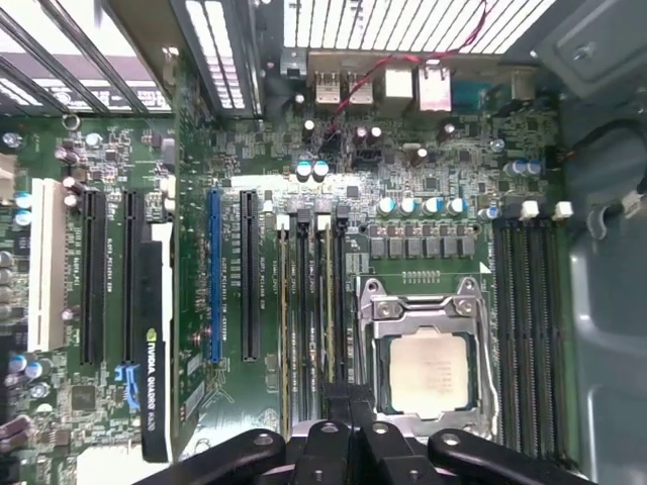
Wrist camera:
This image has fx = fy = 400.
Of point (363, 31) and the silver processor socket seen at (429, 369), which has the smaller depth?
point (363, 31)
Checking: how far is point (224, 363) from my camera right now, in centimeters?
21.5
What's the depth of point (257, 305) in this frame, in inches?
8.5
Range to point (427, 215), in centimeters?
22.9
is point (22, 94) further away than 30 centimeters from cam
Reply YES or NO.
NO
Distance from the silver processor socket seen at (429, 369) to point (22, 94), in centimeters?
24.7
